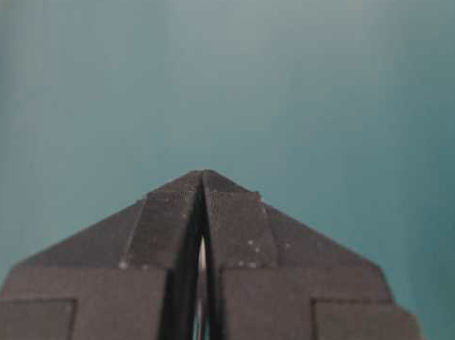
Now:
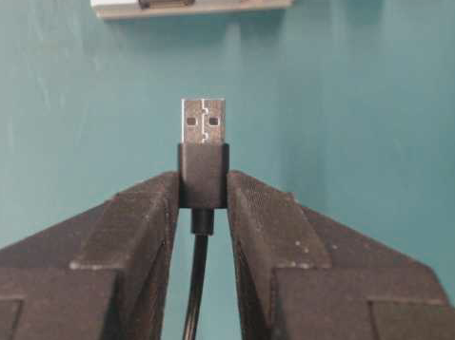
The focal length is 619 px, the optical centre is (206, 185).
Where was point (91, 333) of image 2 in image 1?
on the gripper
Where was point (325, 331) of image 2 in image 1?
on the gripper
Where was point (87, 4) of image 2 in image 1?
out of view
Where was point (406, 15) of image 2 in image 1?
out of view
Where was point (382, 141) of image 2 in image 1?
out of view
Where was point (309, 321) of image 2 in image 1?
on the gripper
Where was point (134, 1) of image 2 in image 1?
out of view
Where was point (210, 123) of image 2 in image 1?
out of view
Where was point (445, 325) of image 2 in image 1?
on the gripper
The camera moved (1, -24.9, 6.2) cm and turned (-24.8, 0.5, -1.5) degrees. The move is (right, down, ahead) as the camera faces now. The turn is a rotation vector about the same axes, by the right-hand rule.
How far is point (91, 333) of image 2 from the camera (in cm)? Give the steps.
Match in image 1: it moves with the camera, so can't triangulate
Estimated depth ≈ 7.0 cm
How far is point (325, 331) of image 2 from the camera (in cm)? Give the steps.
Match in image 1: it moves with the camera, so can't triangulate
Estimated depth ≈ 7.1 cm
